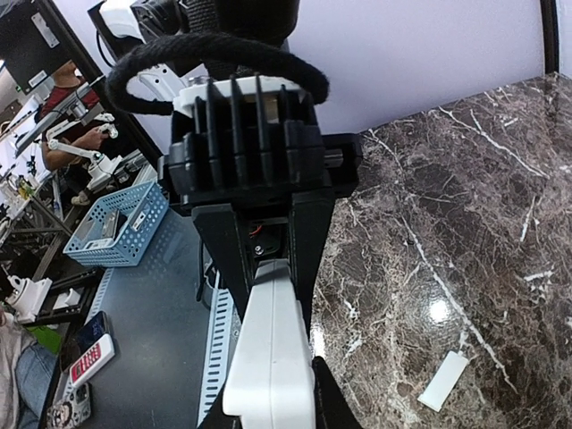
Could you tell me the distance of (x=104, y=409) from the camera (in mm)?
388

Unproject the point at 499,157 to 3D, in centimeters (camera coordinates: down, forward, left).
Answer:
(-9.2, 39.7, -35.5)

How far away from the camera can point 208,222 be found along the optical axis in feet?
0.450

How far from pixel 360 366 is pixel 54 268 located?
3258 millimetres

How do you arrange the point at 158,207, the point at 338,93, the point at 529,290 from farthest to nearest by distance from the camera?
the point at 158,207, the point at 338,93, the point at 529,290

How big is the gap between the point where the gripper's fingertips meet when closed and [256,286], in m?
0.053

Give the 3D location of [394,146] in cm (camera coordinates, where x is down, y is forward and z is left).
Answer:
(-12.8, 52.9, -21.6)

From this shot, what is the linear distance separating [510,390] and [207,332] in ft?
1.304

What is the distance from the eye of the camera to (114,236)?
739mm

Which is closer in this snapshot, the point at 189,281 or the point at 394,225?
the point at 394,225

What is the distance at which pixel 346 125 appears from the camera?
0.642m

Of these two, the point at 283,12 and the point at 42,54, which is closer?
the point at 283,12

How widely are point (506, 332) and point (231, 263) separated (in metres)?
0.299

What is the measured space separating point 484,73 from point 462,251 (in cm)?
48.3

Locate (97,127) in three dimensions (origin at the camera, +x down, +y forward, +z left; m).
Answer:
(-0.377, 1.121, 0.769)

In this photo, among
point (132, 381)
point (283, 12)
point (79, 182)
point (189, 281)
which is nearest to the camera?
point (283, 12)

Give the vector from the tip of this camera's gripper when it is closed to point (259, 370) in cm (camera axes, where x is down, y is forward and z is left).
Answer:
(-1.2, -2.1, 0.5)

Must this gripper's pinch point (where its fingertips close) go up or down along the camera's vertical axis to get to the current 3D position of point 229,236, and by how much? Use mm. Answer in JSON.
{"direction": "up", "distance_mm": 42}

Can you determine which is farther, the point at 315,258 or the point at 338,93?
the point at 338,93

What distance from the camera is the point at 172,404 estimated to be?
0.355 meters

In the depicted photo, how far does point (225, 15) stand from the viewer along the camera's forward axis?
126 millimetres

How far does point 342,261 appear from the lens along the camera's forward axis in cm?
41.2

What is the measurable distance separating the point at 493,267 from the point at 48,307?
1014 millimetres

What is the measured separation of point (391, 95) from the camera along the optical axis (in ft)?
1.934

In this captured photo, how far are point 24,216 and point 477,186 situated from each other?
3.549m

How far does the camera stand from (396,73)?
559 millimetres

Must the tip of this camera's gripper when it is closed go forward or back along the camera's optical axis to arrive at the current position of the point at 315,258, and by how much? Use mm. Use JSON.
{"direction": "forward", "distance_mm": 52}
